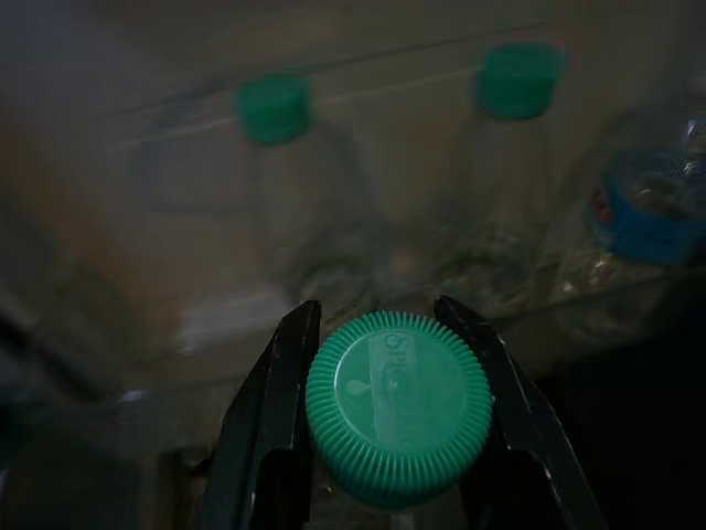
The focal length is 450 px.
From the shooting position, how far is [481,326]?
9.1 cm

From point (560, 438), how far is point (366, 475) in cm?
3.1

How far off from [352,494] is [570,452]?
0.111ft

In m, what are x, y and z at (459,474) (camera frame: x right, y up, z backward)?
(0.015, -0.031, -0.067)

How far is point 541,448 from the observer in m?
0.07

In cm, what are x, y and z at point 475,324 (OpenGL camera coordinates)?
(2.4, -1.2, -9.2)

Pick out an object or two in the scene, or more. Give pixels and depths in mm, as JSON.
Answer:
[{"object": "green-capped bottle", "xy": [398, 403], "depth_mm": 69}]

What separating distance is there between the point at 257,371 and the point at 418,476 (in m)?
0.03

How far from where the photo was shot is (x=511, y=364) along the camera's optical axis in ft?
0.27

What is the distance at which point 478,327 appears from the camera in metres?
0.09

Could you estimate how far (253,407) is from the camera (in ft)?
0.25

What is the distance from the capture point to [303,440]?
7.3 centimetres

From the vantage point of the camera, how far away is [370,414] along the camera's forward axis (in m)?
0.07

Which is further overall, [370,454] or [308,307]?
[308,307]

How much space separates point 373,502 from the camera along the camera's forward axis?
0.07 m

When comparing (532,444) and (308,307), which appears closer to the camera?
(532,444)
